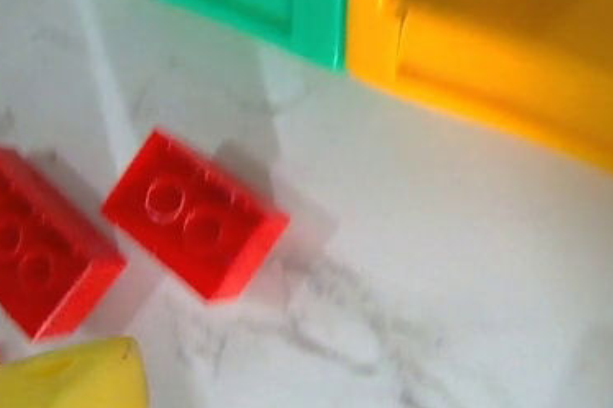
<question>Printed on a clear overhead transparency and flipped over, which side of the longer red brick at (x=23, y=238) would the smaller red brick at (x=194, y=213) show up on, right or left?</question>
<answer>left</answer>
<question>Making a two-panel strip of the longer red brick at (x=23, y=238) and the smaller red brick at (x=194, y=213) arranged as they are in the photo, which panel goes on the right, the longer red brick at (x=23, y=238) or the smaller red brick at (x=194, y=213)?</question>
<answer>the smaller red brick</answer>
